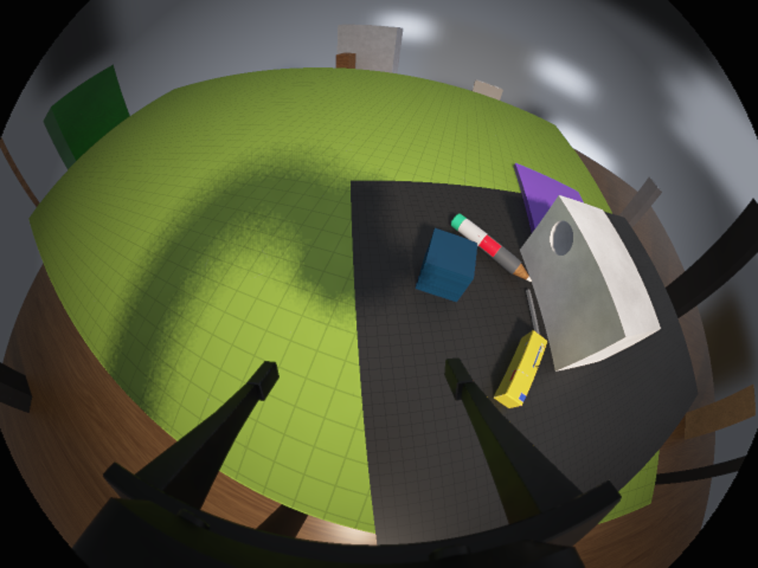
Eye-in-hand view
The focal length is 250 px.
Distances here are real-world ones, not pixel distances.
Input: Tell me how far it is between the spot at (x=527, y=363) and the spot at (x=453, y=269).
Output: roughly 99 mm
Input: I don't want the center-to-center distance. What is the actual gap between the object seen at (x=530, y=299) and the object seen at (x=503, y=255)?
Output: roughly 8 mm
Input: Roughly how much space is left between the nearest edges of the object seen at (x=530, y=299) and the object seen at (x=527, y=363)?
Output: roughly 7 mm
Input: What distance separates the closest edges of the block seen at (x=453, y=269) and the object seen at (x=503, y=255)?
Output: roughly 34 mm
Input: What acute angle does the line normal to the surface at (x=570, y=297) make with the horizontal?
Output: roughly 0 degrees
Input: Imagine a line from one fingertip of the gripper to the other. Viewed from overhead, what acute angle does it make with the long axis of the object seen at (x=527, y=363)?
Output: roughly 50 degrees
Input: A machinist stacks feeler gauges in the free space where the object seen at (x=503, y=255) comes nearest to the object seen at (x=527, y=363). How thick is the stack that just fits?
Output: roughly 62 mm
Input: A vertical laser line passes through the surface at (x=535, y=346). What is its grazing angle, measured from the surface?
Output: roughly 89 degrees
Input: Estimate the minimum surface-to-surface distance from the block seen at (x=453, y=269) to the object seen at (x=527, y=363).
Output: roughly 71 mm
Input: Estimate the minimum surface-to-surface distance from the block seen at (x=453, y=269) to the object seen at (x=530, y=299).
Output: roughly 73 mm
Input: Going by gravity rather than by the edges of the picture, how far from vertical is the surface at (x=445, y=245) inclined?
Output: roughly 90 degrees
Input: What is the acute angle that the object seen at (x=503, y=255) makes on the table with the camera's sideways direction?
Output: roughly 46 degrees
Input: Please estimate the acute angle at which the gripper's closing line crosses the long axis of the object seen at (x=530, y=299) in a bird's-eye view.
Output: roughly 84 degrees
